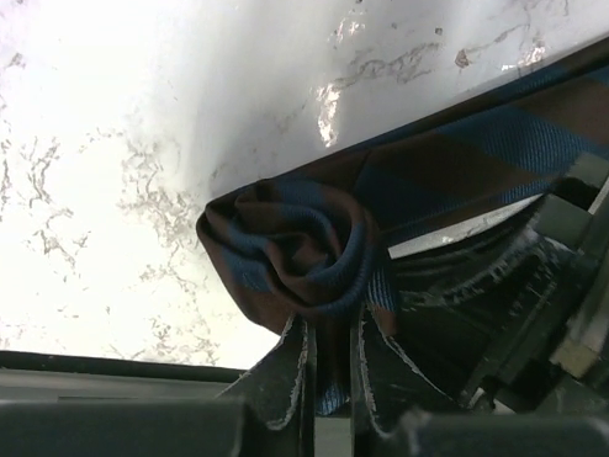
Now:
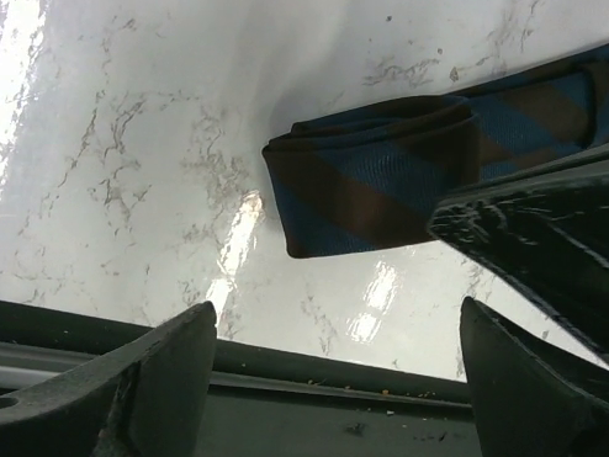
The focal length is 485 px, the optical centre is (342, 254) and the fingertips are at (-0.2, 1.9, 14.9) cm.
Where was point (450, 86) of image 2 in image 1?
[456, 79]
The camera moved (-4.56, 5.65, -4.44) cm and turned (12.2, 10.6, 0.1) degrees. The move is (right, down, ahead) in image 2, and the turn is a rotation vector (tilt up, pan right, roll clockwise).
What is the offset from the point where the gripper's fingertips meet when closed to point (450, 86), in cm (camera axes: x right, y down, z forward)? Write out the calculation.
In image 1: (456, 79)
Lens distortion: small
Corrected for the turn = (456, 79) rotated by (-12.2, -10.6, -0.1) degrees = (360, 192)
Parallax in y = 192 - 86 = 106 px
Pixels from centre = 192 - 254 = -62 px
Depth = (focal length * move down - pixels from centre * move ahead) / parallax = (485 * 5.65 - (-62) * (-4.44)) / 106 = (2740.25 - 275.28) / 106 = 2464.97 / 106 = 23.3 cm
Right of the camera = (x - centre x) * depth / focal length = (450 - 342) * 23.3 / 485 = 5.2 cm
Down from the camera = (y - centre y) * depth / focal length = (86 - 254) * 23.3 / 485 = -8.1 cm
Offset = (right, down, depth) - fingertips = (5.2, -8.1, 23.3) - (-0.2, 1.9, 14.9) = (5.4, -10.0, 8.4) cm
If I closed now, would that point be between the fingertips? no
